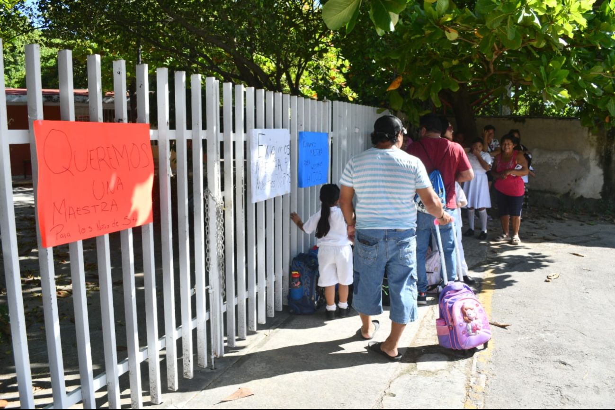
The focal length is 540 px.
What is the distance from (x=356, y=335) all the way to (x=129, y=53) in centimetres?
904

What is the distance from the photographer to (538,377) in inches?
167

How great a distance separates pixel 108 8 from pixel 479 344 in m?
8.54

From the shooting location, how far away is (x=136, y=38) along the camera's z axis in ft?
33.8

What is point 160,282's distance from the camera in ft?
22.8

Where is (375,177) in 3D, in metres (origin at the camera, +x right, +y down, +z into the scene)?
(0.54, -0.22, 4.32)

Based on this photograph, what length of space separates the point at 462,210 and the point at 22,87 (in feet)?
91.9

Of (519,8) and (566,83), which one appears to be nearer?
(519,8)

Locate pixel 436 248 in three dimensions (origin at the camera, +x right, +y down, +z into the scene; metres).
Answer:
(1.47, 0.49, 6.16)

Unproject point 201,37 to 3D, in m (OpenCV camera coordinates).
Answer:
(-1.97, -3.12, 10.11)

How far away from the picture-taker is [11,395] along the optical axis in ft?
12.4

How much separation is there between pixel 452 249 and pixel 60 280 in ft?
16.3

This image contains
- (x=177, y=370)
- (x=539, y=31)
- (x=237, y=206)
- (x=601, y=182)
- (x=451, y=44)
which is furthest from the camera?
(x=601, y=182)

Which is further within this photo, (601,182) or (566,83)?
(601,182)

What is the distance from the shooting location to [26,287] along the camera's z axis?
21.9ft

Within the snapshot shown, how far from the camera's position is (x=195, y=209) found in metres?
4.21

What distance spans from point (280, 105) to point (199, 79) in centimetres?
134

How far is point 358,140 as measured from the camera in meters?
7.73

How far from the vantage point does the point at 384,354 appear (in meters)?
4.55

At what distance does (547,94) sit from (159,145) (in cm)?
499

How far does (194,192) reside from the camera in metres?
4.16

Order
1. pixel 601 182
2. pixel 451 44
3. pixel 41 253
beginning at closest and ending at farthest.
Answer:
pixel 41 253
pixel 451 44
pixel 601 182

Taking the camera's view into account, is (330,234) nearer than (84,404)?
No
